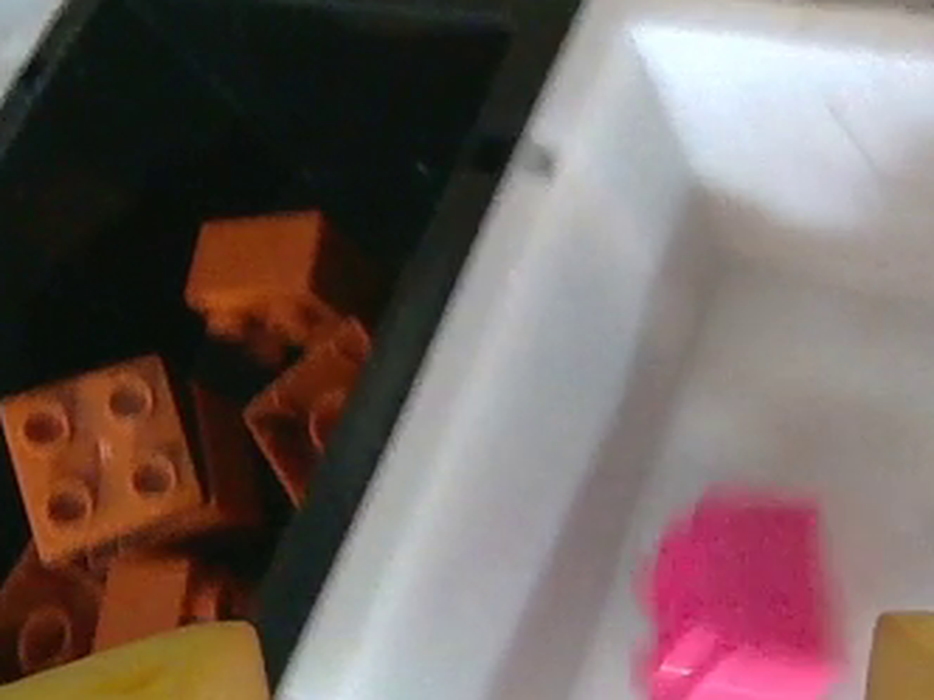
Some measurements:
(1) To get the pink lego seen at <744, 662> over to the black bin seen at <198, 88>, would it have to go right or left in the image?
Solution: left
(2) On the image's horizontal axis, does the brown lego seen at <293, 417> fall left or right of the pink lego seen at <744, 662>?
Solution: left
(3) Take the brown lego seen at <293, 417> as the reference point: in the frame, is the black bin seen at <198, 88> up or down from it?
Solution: up
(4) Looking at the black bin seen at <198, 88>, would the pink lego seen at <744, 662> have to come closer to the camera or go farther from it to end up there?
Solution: farther
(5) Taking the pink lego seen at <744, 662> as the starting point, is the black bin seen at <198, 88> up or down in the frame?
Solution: up
